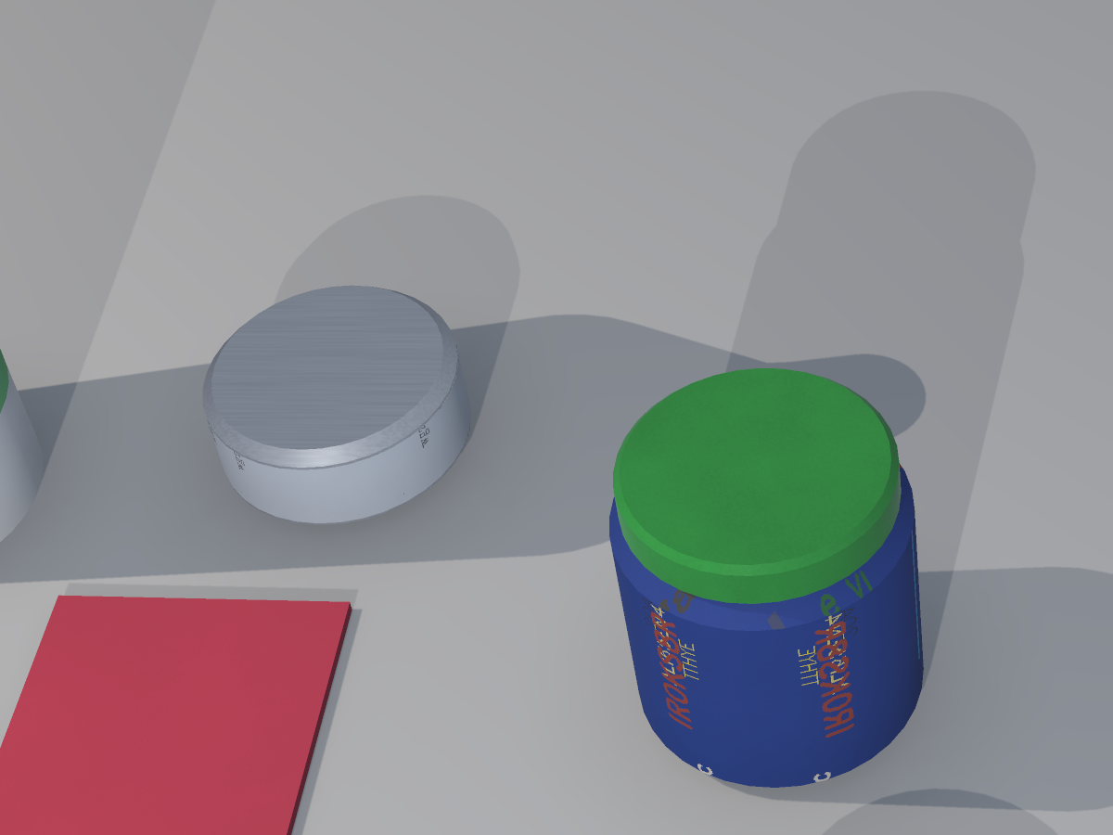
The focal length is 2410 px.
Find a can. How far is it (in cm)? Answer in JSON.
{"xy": [338, 404], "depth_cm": 77.3}
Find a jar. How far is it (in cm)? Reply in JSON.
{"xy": [769, 576], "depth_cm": 62.1}
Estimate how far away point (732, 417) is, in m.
0.659
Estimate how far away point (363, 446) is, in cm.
76.0
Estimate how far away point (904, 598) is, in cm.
65.5
